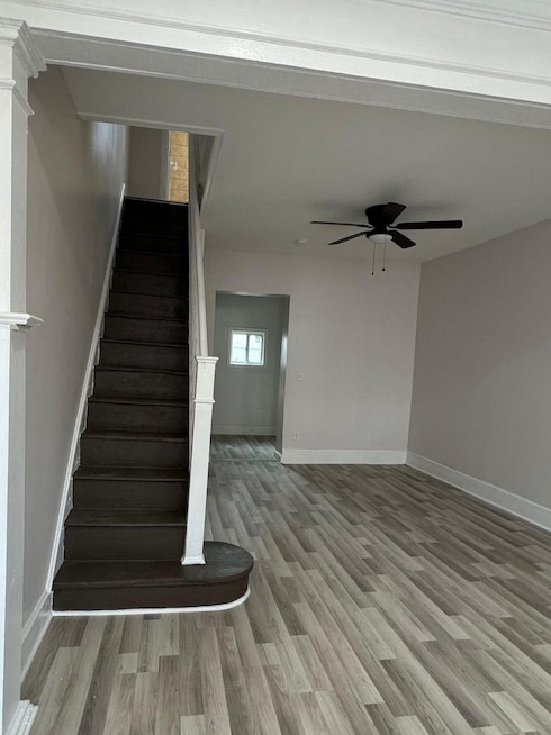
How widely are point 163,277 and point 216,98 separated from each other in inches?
89.0

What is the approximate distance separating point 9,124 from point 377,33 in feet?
4.06

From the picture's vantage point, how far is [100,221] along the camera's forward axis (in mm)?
3668

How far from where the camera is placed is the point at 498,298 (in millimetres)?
4938

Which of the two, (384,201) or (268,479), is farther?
(268,479)

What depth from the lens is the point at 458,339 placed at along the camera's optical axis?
555 centimetres

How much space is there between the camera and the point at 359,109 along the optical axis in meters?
2.51

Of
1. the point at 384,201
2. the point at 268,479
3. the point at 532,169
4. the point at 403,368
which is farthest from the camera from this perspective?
the point at 403,368

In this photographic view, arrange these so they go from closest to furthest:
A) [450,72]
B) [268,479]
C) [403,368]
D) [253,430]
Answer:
1. [450,72]
2. [268,479]
3. [403,368]
4. [253,430]

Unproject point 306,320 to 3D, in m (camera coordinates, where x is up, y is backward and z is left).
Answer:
(0.61, -6.13, -0.39)

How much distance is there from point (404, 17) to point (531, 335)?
3583mm

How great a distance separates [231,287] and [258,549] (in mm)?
3507

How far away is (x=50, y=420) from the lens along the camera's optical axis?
2.29m

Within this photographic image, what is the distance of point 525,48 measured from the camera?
173cm

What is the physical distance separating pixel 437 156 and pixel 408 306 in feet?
11.3

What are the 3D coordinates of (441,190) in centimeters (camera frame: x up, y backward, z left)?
(138, -374, -129)

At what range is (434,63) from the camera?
165 centimetres

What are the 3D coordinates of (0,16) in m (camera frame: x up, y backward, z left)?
(1.05, -1.34, 0.82)

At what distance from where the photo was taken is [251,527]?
372 centimetres

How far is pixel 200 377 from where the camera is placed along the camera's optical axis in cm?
254

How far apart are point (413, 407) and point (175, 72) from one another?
18.2 feet

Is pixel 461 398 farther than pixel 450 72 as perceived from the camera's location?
Yes

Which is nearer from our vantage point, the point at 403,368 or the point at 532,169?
the point at 532,169
